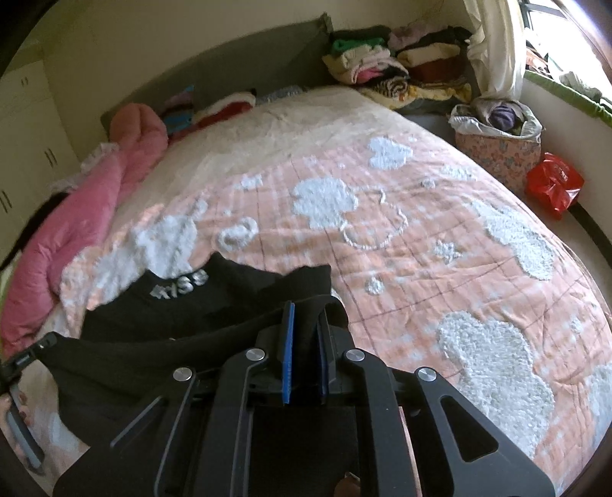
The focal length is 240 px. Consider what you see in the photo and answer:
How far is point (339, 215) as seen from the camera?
0.301m

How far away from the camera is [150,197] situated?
2.042 ft

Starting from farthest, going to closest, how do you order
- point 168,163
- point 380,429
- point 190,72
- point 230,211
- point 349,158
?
point 190,72 → point 168,163 → point 349,158 → point 230,211 → point 380,429

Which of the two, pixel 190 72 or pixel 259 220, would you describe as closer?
pixel 259 220

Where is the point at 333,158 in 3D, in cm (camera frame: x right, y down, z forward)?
(5.9, -18.7, 44.6)

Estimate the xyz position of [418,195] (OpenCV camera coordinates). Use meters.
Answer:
(0.159, -0.077, 0.292)

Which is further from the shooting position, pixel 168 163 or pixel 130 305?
pixel 168 163

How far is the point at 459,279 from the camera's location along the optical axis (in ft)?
0.628

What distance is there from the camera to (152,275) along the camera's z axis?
0.950 feet

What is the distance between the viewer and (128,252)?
384 millimetres

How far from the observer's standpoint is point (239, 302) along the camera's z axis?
0.721 ft

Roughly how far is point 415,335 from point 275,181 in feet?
1.173

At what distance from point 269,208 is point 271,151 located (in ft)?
0.933

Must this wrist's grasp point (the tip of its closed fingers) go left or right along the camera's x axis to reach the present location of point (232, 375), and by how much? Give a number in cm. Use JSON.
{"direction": "left", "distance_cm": 2.4}

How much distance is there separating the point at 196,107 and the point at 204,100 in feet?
0.249

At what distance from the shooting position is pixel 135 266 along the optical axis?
34.1cm

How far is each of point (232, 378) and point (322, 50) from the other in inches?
76.18

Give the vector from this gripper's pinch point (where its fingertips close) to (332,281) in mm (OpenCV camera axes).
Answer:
(27, -7, 99)

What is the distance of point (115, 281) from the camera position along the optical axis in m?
0.332

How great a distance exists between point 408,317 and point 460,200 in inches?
7.55

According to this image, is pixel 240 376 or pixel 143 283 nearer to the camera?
pixel 240 376

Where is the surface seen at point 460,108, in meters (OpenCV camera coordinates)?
(0.889, -0.813, 0.924)

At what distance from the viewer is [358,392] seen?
0.062 m

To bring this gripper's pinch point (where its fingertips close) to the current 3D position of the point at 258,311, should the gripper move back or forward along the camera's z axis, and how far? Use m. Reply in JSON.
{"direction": "forward", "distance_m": 0.075}

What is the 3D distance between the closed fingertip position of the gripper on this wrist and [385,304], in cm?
10.0

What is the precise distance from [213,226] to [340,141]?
1.155 ft

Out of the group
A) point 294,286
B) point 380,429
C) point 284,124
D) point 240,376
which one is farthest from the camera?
point 284,124
